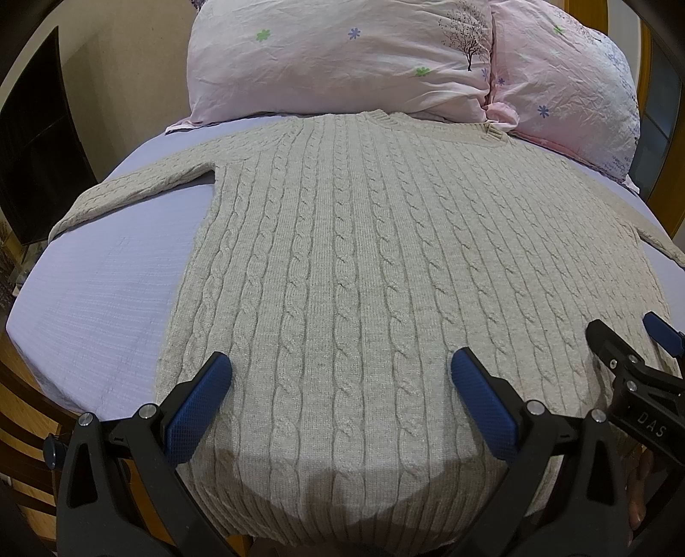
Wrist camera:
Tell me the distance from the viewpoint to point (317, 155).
Looks like 27.5 centimeters.
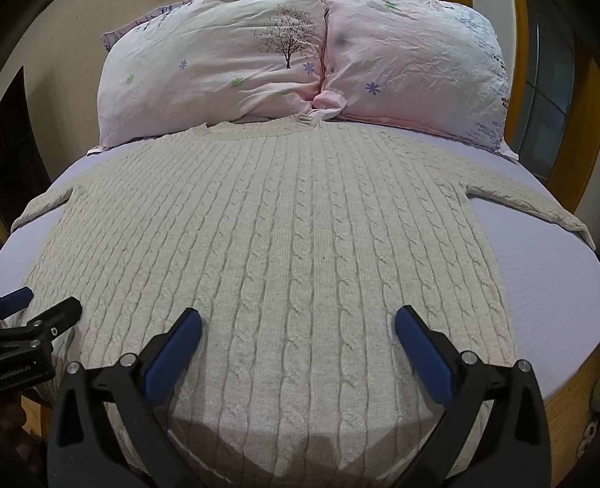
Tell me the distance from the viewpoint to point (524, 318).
Looks like 14.5 centimeters.
